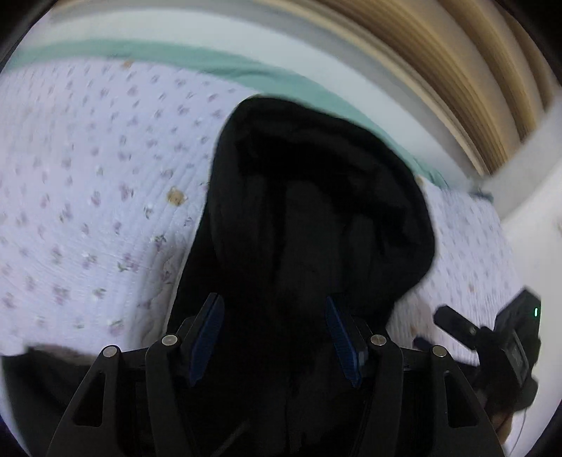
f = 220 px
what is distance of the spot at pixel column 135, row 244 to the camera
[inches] around 4.9 inches
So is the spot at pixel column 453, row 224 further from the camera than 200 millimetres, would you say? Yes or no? yes
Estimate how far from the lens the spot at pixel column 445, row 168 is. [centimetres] around 43.5 centimetres
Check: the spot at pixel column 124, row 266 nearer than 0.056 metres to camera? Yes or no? no
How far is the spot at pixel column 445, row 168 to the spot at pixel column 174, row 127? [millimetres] around 619 millimetres
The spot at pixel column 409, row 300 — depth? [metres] around 0.236 metres
